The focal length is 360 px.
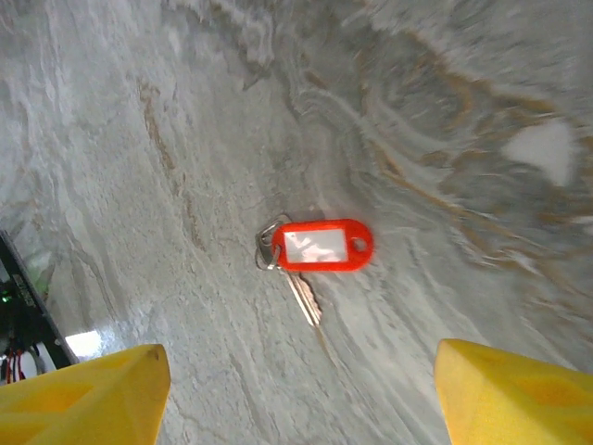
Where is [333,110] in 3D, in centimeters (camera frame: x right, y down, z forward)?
(1.5, -4.9, 15.8)

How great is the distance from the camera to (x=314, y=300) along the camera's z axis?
0.539 feet

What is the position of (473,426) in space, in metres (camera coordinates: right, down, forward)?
(0.037, 0.043, 0.076)

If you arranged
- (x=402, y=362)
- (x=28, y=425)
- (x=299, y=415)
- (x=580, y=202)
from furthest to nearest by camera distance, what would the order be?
(x=299, y=415) → (x=402, y=362) → (x=580, y=202) → (x=28, y=425)

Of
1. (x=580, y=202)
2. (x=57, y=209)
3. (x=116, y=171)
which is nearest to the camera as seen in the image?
(x=580, y=202)

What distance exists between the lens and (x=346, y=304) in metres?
0.16

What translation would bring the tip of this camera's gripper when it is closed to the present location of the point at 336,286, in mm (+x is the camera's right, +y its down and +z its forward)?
(16, -8, 65)

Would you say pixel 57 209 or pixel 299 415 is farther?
pixel 57 209

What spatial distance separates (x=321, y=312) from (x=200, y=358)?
87mm

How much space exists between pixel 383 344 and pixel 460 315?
0.03 metres

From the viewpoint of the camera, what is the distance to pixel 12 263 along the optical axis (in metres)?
0.34

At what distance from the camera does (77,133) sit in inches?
10.98

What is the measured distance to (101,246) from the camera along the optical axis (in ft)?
0.86

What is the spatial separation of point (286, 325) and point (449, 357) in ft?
0.32

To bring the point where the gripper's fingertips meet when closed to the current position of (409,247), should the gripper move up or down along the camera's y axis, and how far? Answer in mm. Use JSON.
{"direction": "up", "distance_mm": 26}

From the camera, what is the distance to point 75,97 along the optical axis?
0.918ft

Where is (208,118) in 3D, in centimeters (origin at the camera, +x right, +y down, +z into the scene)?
(-4.9, -5.8, 19.9)

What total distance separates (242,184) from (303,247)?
0.05 m

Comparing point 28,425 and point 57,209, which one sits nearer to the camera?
point 28,425

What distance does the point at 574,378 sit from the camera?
6.9cm

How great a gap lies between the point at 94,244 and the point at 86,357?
0.294 feet

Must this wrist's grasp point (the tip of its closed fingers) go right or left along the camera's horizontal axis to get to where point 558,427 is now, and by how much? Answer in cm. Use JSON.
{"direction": "right", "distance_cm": 3.9}

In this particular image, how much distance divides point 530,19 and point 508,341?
108mm

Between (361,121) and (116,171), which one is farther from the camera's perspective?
(116,171)

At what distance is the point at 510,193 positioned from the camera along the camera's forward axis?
12.2 cm

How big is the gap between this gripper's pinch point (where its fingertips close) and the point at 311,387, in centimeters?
8.3

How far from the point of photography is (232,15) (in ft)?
0.62
